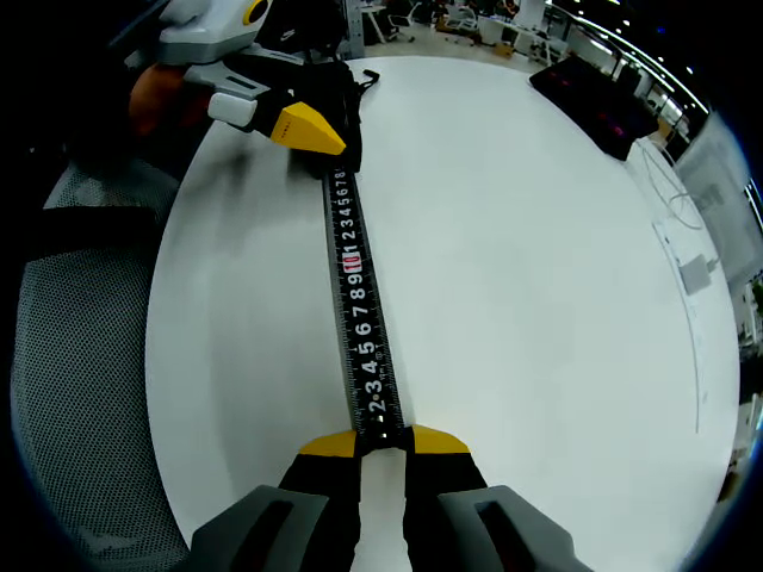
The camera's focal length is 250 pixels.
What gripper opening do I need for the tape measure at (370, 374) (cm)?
roughly 2.2 centimetres
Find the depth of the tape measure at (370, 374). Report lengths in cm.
About 11.4 centimetres.
